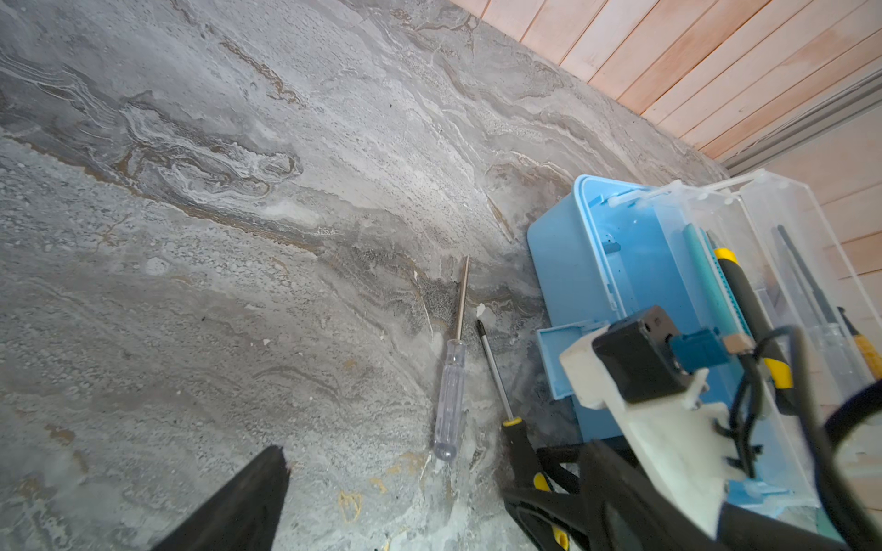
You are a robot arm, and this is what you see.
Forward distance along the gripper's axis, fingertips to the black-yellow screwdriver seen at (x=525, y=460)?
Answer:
80 mm.
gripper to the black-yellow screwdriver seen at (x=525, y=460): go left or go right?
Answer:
Right.
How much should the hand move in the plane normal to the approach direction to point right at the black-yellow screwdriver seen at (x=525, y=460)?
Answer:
Right 67 mm and down 114 mm.
